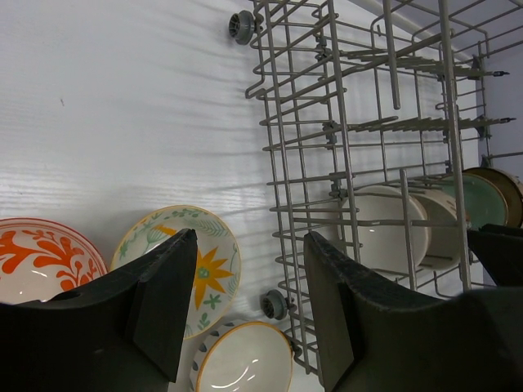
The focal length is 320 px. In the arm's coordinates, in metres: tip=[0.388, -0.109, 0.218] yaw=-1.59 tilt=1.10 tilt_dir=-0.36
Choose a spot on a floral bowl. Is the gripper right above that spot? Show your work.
Floral bowl: at (218, 267)
Spot straight below the gripper: (151, 236)
Offset right in the image ≈ 0.067 m
Offset up in the image ≈ -0.033 m
Image right, in the arm's axes = (cos(yaw), sin(yaw)) = (cos(-1.59), sin(-1.59)) = (-0.019, -1.000)
Image up, in the arm's axes = (-sin(yaw), cos(yaw)) = (1.000, -0.019)
Move = offset right * image right + offset up * image up = 0.067 * (-0.019, -1.000) + (-0.033) * (1.000, -0.019) = (-0.034, -0.066) m
Target = tip + move = (0.388, -0.109) + (-0.034, -0.066) = (0.354, -0.175) m
Length of the move = sqrt((-0.034)^2 + (-0.066)^2) = 0.074 m
Lined up (within 0.02 m)? 0.074 >= 0.02, so no
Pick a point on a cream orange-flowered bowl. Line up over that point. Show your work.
Cream orange-flowered bowl: at (47, 259)
Spot straight below the gripper: (151, 236)
Offset right in the image ≈ -0.082 m
Offset up in the image ≈ -0.019 m
Image right, in the arm's axes = (cos(yaw), sin(yaw)) = (cos(-1.59), sin(-1.59)) = (-0.019, -1.000)
Image up, in the arm's axes = (-sin(yaw), cos(yaw)) = (1.000, -0.019)
Move = offset right * image right + offset up * image up = -0.082 * (-0.019, -1.000) + (-0.019) * (1.000, -0.019) = (-0.017, 0.082) m
Target = tip + move = (0.388, -0.109) + (-0.017, 0.082) = (0.371, -0.027) m
Length of the move = sqrt((-0.017)^2 + 0.082^2) = 0.084 m
Lined up before the move (within 0.02 m)? 0.084 >= 0.02, so no
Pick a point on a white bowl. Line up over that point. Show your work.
White bowl: at (243, 355)
Spot straight below the gripper: (151, 236)
Offset right in the image ≈ 0.103 m
Offset up in the image ≈ -0.131 m
Image right, in the arm's axes = (cos(yaw), sin(yaw)) = (cos(-1.59), sin(-1.59)) = (-0.019, -1.000)
Image up, in the arm's axes = (-sin(yaw), cos(yaw)) = (1.000, -0.019)
Move = offset right * image right + offset up * image up = 0.103 * (-0.019, -1.000) + (-0.131) * (1.000, -0.019) = (-0.133, -0.101) m
Target = tip + move = (0.388, -0.109) + (-0.133, -0.101) = (0.255, -0.210) m
Length of the move = sqrt((-0.133)^2 + (-0.101)^2) = 0.167 m
Lined up before the move (within 0.02 m)? 0.167 >= 0.02, so no
